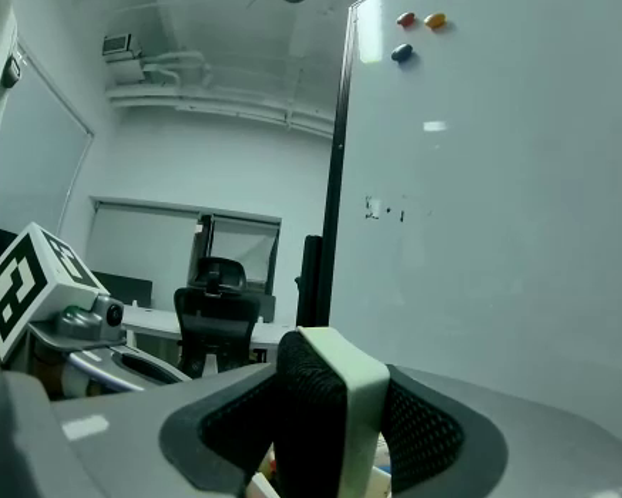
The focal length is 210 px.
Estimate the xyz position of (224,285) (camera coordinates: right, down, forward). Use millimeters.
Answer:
(-517, 210, 1229)

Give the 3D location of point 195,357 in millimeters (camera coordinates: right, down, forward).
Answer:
(-775, 703, 1245)

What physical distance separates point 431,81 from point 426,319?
0.758 ft

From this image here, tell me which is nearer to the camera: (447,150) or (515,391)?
(515,391)

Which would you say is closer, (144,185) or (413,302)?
(413,302)

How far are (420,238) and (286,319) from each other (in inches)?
84.87

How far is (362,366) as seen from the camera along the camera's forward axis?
83 millimetres

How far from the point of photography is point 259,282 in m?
2.381

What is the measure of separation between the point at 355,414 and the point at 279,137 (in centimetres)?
266.9

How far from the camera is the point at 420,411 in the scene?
61 mm

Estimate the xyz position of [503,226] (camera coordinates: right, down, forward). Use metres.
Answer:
(0.127, -0.017, 0.111)

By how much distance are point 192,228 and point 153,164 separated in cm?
89.6

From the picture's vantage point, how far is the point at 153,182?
2080 millimetres

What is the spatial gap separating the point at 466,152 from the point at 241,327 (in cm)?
138.2

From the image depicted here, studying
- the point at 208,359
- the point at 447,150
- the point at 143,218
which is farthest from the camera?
the point at 143,218

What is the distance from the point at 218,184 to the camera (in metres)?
2.212

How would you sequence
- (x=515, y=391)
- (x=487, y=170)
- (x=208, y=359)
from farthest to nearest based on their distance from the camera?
(x=208, y=359) > (x=487, y=170) > (x=515, y=391)

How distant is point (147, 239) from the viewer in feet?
6.714

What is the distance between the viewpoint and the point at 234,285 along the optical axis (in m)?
1.252

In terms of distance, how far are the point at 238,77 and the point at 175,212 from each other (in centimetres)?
160.2

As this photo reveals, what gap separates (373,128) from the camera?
8.48 inches

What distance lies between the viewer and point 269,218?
2285 millimetres

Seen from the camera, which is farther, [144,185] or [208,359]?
[144,185]
